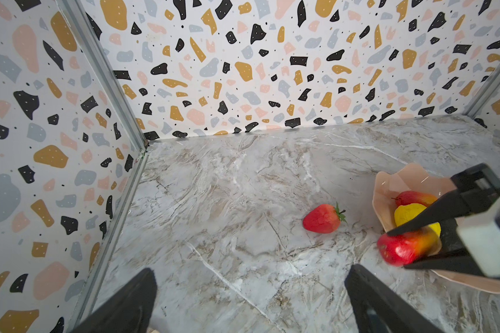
If this photo were mirrored by mistake, on which side of the strawberry at pixel x=321, y=221 would the yellow fruit at pixel x=407, y=212 appear, left or right? Format: JSON Answer: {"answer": "left"}
If you flipped this picture across its horizontal axis, on which side of the yellow fruit at pixel x=407, y=212 would the strawberry at pixel x=321, y=221 be: right or left? Format: JSON Answer: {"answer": "left"}
Which half of the photo should I crop off to remove the part of the fruit bowl at pixel x=412, y=179, left or right? Format: JSON Answer: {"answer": "right"}
